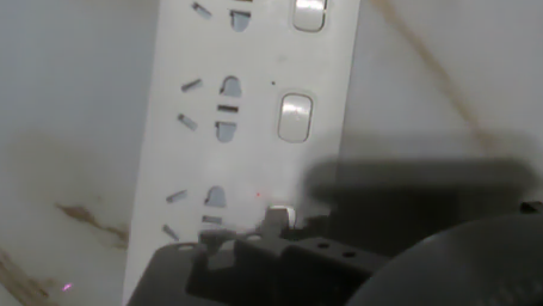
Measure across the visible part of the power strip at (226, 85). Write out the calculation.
Physical span ~ 7.3 cm
Endpoints: (153, 76), (345, 100)
Span in the image = sqrt((345 - 153)**2 + (100 - 76)**2) = 193 px
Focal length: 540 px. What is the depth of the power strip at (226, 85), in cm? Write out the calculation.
Depth = focal length * physical span / span in the image = 540 * 7.3 / 193 = 20.4 cm
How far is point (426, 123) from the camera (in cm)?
23.3
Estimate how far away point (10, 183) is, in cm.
23.3
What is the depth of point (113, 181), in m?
0.234
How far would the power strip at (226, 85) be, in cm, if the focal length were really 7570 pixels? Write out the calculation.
Depth = focal length * physical span / span in the image = 7570 * 7.3 / 193 = 286.3 cm
